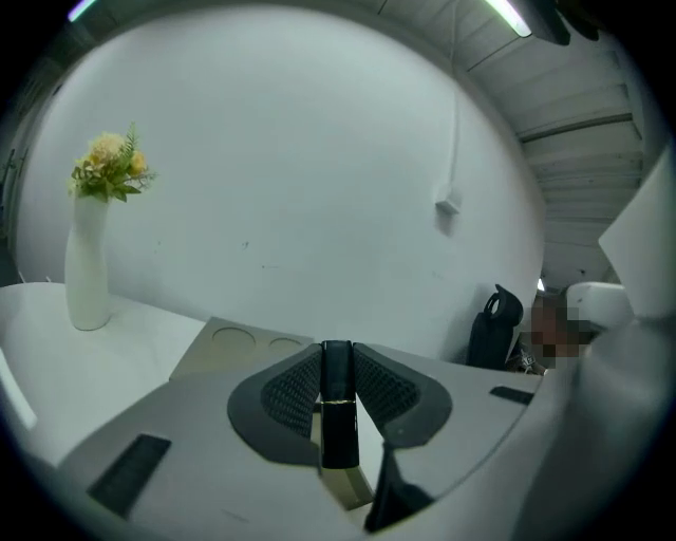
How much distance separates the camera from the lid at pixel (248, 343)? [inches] 10.3 inches
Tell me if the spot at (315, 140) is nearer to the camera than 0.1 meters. No
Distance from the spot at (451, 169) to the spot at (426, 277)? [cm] 42.0 centimeters
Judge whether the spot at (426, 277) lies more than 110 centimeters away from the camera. No
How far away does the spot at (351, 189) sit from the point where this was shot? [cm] 38.6 centimeters
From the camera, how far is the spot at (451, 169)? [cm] 46.3 centimeters
